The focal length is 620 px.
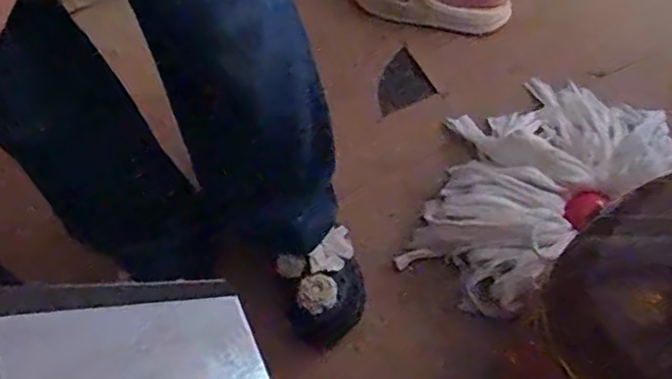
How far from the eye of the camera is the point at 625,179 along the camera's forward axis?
2.676ft

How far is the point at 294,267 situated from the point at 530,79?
1.684 feet

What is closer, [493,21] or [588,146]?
[588,146]

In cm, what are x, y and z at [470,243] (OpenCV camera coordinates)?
(18.1, 7.2, 82.6)

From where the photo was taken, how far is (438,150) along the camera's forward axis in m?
0.961

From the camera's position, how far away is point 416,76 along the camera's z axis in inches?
40.93

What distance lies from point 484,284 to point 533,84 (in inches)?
14.82

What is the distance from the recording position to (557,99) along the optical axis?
96.8 centimetres

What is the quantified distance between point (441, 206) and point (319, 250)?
19.2 centimetres

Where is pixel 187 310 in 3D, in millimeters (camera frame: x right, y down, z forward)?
(-124, 102, 523)

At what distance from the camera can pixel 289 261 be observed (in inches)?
31.14

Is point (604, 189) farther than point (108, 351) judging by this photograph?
Yes

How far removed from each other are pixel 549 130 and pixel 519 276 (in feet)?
0.943

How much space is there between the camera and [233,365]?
0.513 metres

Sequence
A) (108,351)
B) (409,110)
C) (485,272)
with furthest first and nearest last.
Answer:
(409,110)
(485,272)
(108,351)

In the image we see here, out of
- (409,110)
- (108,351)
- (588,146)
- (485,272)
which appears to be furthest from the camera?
(409,110)

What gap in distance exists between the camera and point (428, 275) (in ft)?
2.762

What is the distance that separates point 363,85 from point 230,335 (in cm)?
61.9

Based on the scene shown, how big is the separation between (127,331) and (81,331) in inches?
1.32

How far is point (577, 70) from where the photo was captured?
1.090 metres

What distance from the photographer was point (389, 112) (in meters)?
1.024

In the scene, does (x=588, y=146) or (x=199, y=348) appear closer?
(x=199, y=348)

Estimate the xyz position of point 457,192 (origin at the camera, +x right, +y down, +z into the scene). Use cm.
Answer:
(17.0, 0.4, 86.5)
